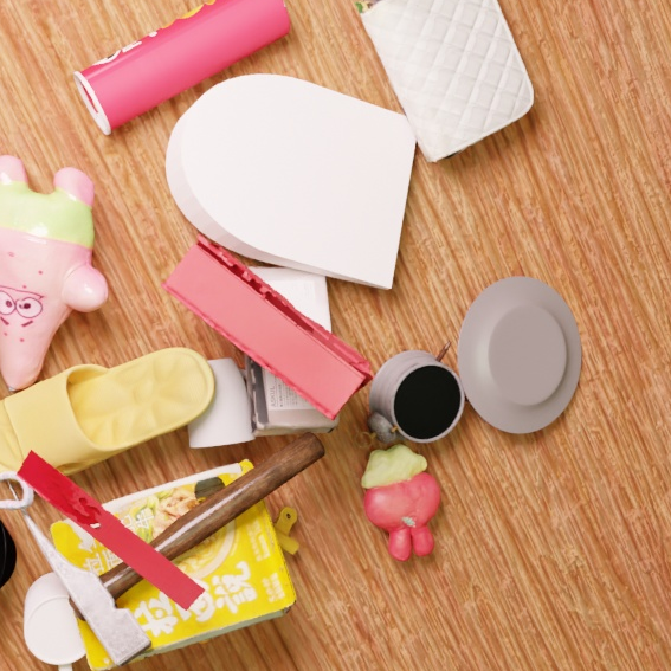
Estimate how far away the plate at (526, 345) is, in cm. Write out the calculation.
Edges: (519, 276), (519, 434)
True size ≈ 17.9 cm
Size in pixels = 434 − 276 = 158 px
Focal length ≈ 1090 px
Distance from the camera = focal length × true size ÷ size in pixels = 1090 × 17.9 ÷ 158 = 123.5 cm
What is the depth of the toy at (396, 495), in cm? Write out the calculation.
Edges: (401, 444), (401, 560)
True size ≈ 13.2 cm
Size in pixels = 560 − 444 = 116 px
Distance from the camera = focal length × true size ÷ size in pixels = 1090 × 13.2 ÷ 116 = 124.0 cm
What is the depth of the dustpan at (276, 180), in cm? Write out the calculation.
Edges: (167, 145), (407, 201)
True size ≈ 26.3 cm
Size in pixels = √((407 − 167)² + (201 − 145)²) = 246 px
Distance from the camera = focal length × true size ÷ size in pixels = 1090 × 26.3 ÷ 246 = 116.5 cm
